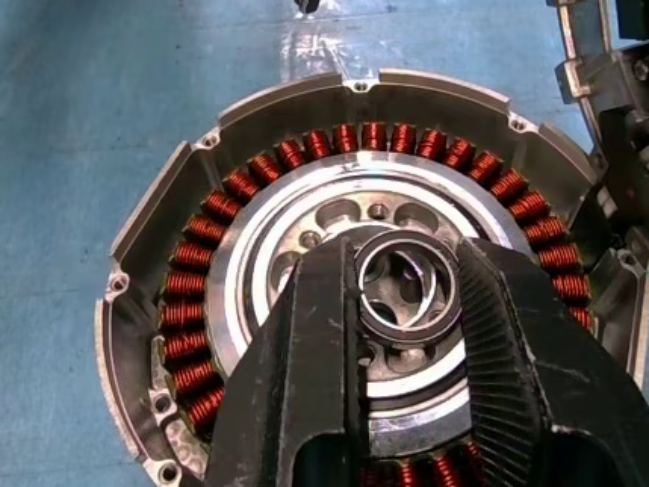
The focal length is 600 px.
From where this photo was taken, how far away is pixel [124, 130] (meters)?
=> roughly 0.16 m
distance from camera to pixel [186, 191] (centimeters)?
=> roughly 12 cm
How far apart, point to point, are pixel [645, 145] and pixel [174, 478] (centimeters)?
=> roughly 9 cm
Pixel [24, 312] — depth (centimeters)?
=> roughly 13 cm
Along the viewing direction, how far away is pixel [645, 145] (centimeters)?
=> roughly 9 cm
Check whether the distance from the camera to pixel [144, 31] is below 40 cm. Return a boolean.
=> true
